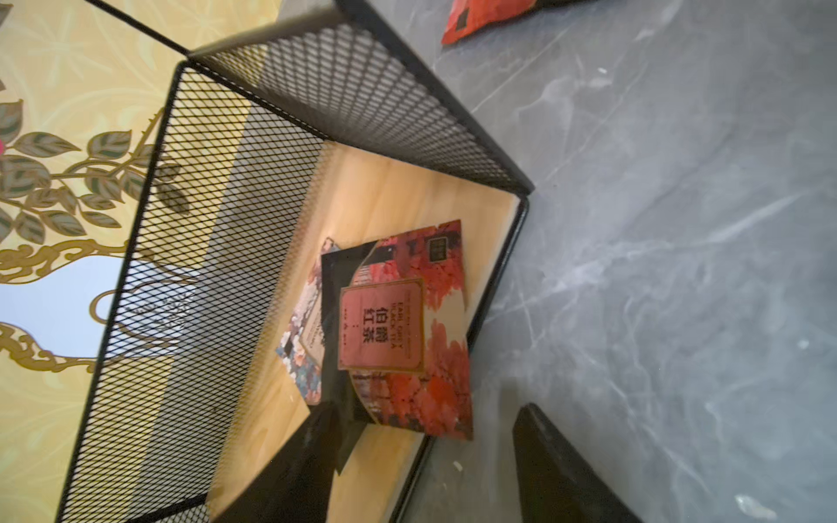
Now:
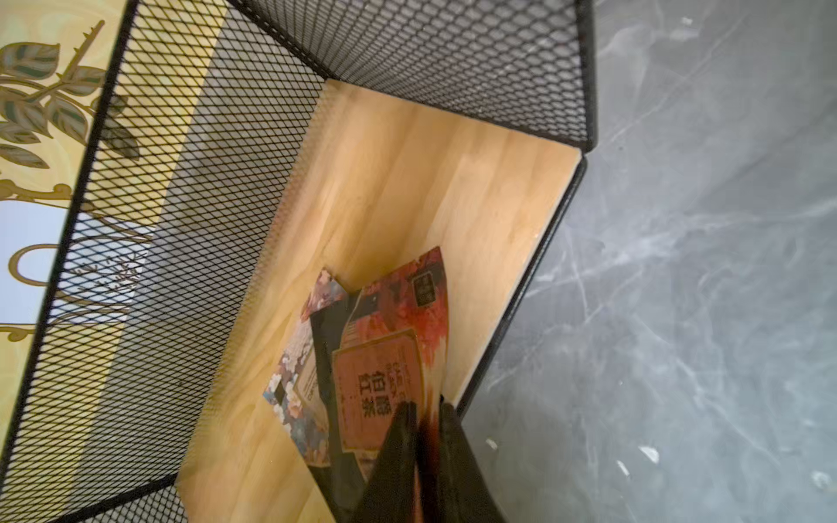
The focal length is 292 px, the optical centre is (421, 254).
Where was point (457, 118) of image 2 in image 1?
[420, 169]
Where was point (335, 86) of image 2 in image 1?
[332, 145]
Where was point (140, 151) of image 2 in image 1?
[187, 206]
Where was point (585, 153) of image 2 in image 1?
[525, 195]
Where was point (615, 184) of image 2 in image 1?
[551, 218]
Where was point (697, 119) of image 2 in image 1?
[615, 156]
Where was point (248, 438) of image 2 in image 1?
[261, 459]
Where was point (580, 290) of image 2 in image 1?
[526, 316]
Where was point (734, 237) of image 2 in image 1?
[653, 264]
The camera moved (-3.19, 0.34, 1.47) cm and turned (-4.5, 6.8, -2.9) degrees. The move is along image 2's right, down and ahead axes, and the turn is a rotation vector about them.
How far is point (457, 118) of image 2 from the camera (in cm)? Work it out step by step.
Same point in image 1: (420, 169)
Lens distortion: small, but non-square pixels can throw off triangulation
Depth by eye ≈ 12.3 cm
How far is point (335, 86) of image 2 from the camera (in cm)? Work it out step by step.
Same point in image 1: (332, 145)
Lens distortion: small, but non-square pixels can throw off triangulation
Depth by eye ≈ 17.2 cm
